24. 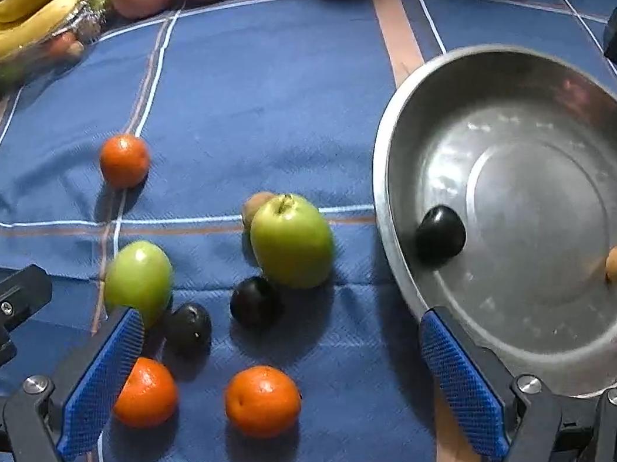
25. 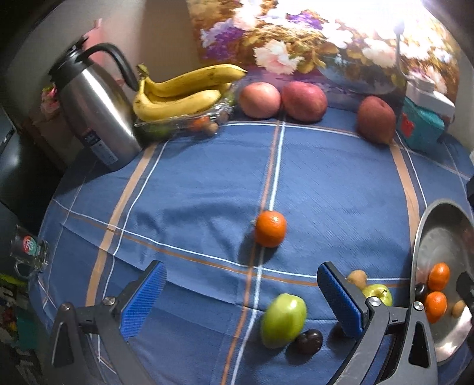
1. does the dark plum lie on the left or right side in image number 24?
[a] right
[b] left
[a] right
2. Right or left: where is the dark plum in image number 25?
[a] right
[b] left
[a] right
